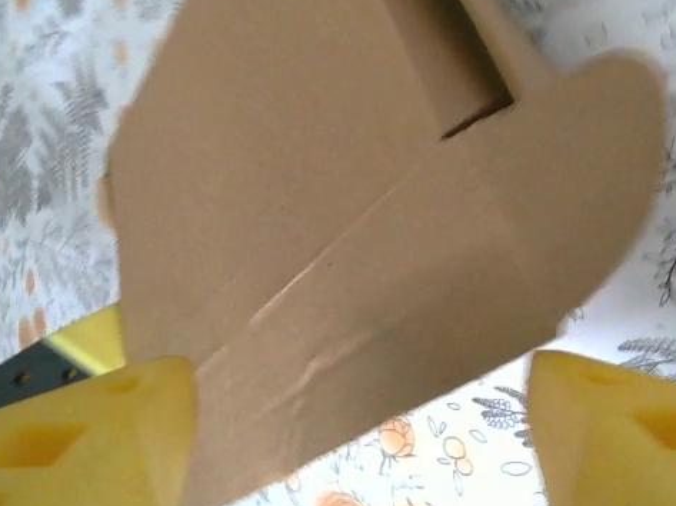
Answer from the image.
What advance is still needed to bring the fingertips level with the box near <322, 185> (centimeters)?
6.4
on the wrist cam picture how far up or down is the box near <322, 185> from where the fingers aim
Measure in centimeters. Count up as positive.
+0.5
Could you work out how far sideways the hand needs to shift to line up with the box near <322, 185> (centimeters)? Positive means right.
-0.9
